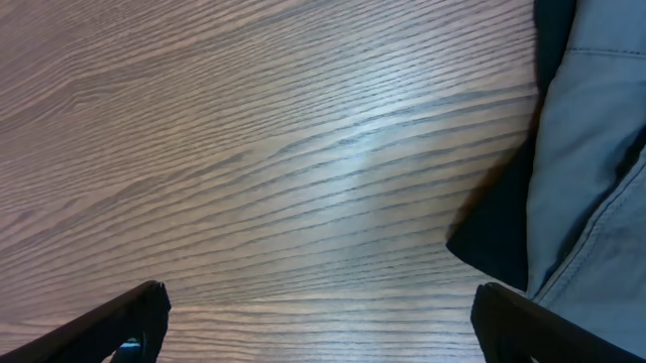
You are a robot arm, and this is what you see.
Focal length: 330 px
Prompt: Figure out the depth difference between point (171, 56) and the closer grey garment seen at (596, 141)
Response: 9.8 cm

Prompt: How far off is point (511, 320) from whoever took this picture?
Response: 7.7 cm

Prompt: Point (591, 204) vs point (408, 48), which is nearer the lens?
Response: Point (591, 204)

Prompt: Tell me how far into the scene point (460, 311) sits, measured from the camera.
Response: 22.1 cm

Prompt: Along the viewing direction, how far away is point (347, 155)?
Response: 22.8 cm

